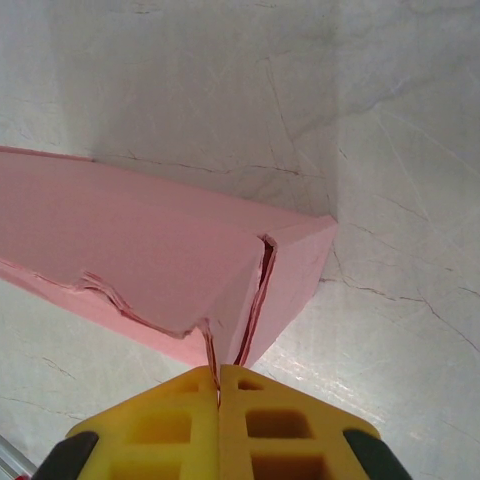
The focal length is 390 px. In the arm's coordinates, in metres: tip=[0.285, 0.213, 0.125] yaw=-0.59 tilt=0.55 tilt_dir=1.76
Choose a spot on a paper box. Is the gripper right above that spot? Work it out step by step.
Paper box: at (193, 272)
Spot straight below the gripper: (303, 298)
Error right in the image ≈ -0.004 m
Error up in the image ≈ 0.029 m
Image right, in the arm's axes = (cos(yaw), sin(yaw)) = (cos(-0.59), sin(-0.59)) = (0.831, -0.556)
Image up, in the arm's axes = (-sin(yaw), cos(yaw)) = (0.556, 0.831)
Move = error right × image right + error up × image up = -0.004 × (0.831, -0.556) + 0.029 × (0.556, 0.831) = (0.013, 0.026) m
Target = tip + move = (0.285, 0.213) + (0.013, 0.026) = (0.298, 0.239) m
Distance to move = √(0.013² + 0.026²) = 0.029 m
Lined up (within 0.02 m)? 0.029 ≥ 0.02, so no
